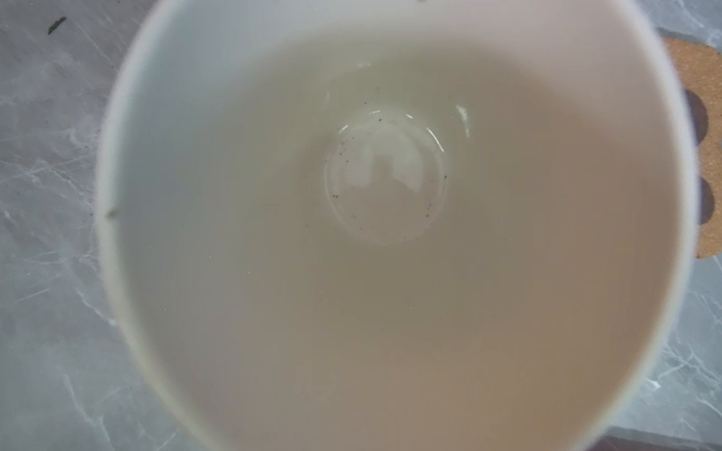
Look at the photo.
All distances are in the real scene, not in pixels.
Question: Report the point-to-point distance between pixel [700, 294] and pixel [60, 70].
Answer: It's about 0.34 m.

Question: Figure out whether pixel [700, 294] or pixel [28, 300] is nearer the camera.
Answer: Pixel [700, 294], it seems.

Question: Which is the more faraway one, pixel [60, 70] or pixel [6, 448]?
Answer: Pixel [6, 448] is further.

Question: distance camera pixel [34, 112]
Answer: Maybe 0.20 m.

